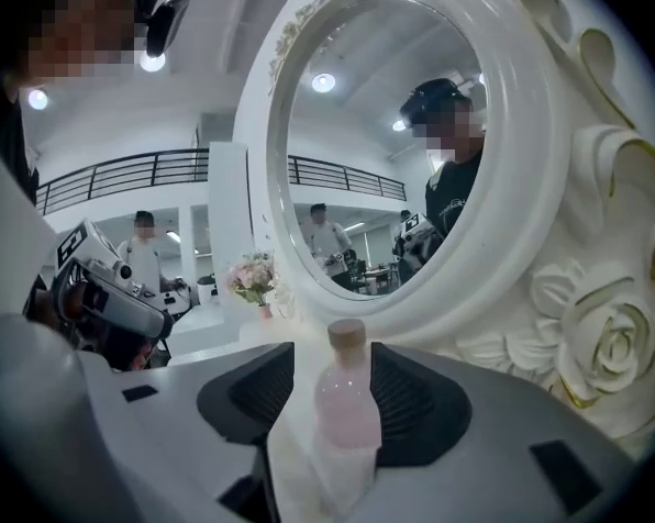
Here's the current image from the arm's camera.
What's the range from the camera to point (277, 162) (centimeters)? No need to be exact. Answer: Roughly 41 centimeters from the viewpoint.
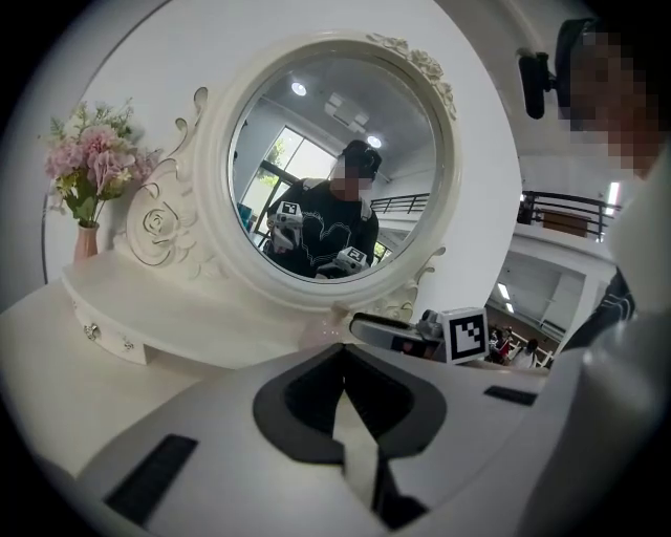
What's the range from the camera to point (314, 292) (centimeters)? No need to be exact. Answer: Roughly 29 centimeters from the viewpoint.
